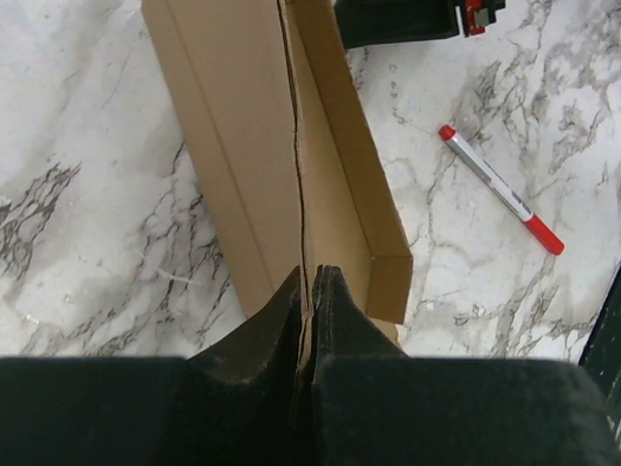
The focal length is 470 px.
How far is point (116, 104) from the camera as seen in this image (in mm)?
251

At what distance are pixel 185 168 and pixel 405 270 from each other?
0.150 metres

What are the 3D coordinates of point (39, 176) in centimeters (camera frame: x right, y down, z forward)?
(-13.5, -2.8, 23.7)

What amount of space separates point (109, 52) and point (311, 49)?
11.1cm

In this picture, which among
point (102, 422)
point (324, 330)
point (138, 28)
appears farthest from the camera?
point (138, 28)

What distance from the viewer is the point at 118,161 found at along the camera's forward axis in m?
0.251

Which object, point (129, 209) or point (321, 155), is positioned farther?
point (321, 155)

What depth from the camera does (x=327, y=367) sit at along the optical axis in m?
0.034

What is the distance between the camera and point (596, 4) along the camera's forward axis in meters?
0.399

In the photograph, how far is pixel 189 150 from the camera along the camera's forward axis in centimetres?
26.1

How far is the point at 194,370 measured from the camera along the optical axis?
37mm

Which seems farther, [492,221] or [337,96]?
[492,221]

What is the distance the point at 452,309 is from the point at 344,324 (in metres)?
0.252

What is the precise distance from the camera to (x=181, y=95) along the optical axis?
24.0cm

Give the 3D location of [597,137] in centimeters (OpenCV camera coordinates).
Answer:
(25.5, -8.4, 39.2)

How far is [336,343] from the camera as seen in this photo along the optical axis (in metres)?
0.085

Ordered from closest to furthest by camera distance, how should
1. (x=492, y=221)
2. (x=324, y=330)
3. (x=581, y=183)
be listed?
(x=324, y=330) < (x=492, y=221) < (x=581, y=183)

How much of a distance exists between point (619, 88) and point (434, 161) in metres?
0.228

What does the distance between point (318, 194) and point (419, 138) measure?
94 mm

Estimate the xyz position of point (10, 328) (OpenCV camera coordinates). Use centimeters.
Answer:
(-14.4, 4.6, 23.1)

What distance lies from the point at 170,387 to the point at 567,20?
464mm

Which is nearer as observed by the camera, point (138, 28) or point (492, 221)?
point (138, 28)

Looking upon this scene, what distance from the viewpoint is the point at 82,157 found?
0.244m
